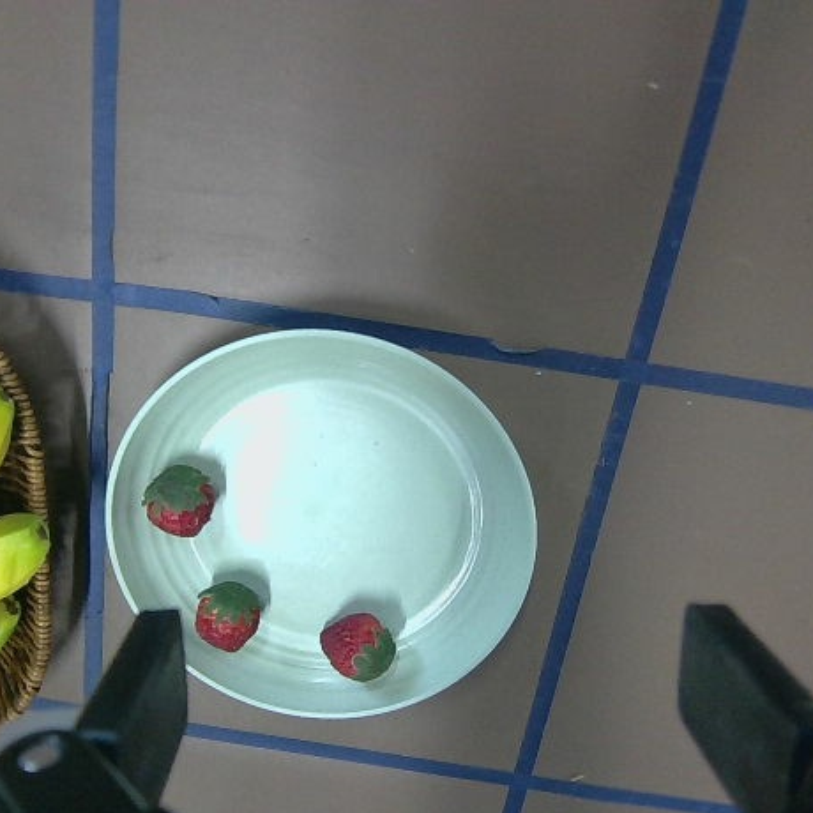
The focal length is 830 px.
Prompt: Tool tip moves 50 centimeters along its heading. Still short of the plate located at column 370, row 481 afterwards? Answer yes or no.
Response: No.

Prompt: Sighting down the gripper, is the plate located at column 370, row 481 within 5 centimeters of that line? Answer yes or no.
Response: Yes.

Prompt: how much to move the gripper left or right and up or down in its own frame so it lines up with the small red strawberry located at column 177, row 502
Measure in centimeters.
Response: Aligning the claw with the small red strawberry located at column 177, row 502 in the gripper frame takes 10.2 centimeters to the left and 4.0 centimeters down.

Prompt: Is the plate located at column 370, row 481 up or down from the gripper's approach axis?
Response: In the gripper frame, pointing straight at the plate located at column 370, row 481 requires the gripper to move down.

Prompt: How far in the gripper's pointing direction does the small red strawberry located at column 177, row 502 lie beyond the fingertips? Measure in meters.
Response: Along the tool axis, the small red strawberry located at column 177, row 502 sits beyond the tool tip by 0.202 meters.

